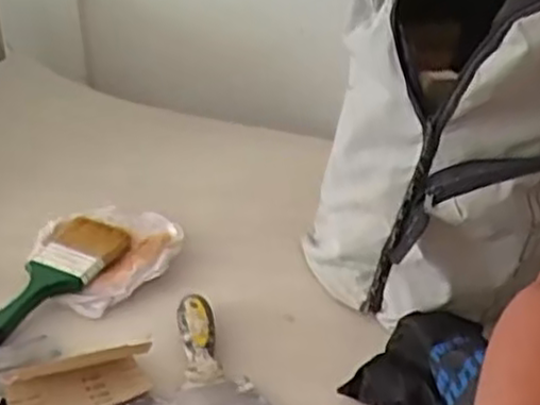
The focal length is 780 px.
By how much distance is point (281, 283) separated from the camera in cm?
85.6

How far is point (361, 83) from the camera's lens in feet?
2.342

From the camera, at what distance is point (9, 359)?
0.710 m

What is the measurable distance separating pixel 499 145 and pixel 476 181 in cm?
3.6

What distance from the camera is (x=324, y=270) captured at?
83.3 centimetres

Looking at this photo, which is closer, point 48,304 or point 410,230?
point 410,230

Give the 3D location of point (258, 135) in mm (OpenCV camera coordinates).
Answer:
(-17, -99, 1178)

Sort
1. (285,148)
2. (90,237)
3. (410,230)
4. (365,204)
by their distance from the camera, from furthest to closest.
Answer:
(285,148) > (90,237) > (365,204) > (410,230)

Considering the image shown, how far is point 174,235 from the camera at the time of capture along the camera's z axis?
85.5 centimetres

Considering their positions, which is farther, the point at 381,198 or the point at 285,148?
the point at 285,148

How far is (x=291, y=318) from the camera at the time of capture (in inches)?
30.99

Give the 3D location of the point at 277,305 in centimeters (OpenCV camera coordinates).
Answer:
(0.8, 10.7, 80.4)

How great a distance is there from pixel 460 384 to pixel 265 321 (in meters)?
0.239

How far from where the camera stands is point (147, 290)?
803 mm

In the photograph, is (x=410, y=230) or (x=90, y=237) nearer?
(x=410, y=230)

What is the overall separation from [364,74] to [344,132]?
69mm

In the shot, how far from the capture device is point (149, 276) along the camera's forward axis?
2.661 ft

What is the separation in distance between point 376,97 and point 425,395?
0.857 feet

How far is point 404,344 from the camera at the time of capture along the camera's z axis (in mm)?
726

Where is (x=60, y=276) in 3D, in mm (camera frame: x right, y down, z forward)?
(-216, 77, 790)

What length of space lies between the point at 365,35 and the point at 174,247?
1.002 feet

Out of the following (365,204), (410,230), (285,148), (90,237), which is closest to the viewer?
(410,230)

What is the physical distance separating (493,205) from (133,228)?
1.375ft
